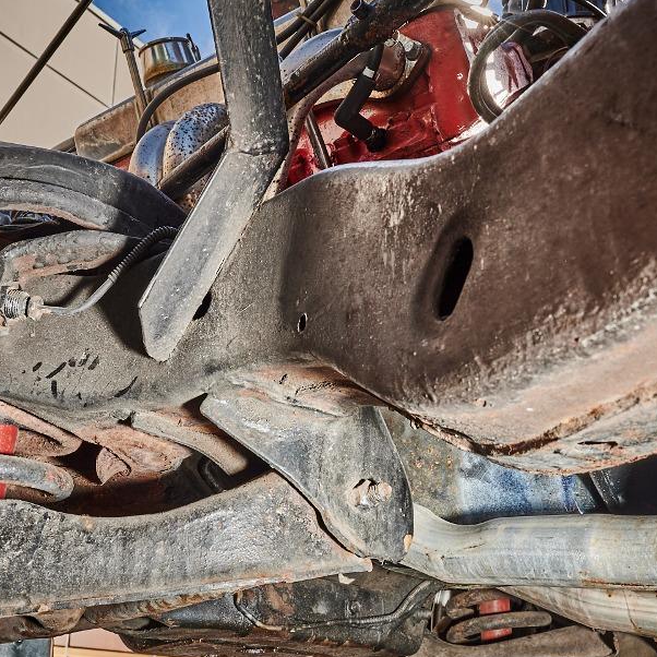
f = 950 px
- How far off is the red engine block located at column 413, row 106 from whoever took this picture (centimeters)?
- 93.3 centimeters.
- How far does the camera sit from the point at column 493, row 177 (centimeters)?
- 48.3 centimeters.
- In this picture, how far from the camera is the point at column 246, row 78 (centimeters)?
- 55.8 centimeters.
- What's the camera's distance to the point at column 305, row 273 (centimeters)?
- 56.3 centimeters.
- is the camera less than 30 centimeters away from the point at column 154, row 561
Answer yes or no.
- No.
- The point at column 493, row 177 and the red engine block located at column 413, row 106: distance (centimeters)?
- 48.4 centimeters.
